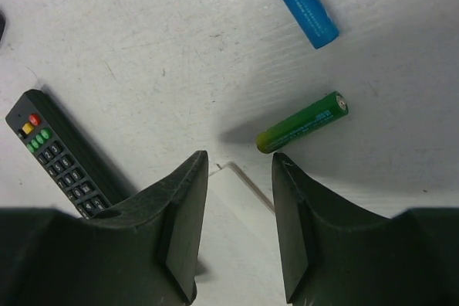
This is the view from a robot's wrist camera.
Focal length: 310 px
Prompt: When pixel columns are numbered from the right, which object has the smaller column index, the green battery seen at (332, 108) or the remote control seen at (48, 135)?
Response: The green battery.

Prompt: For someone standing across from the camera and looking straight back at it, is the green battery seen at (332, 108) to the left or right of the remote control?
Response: Left.

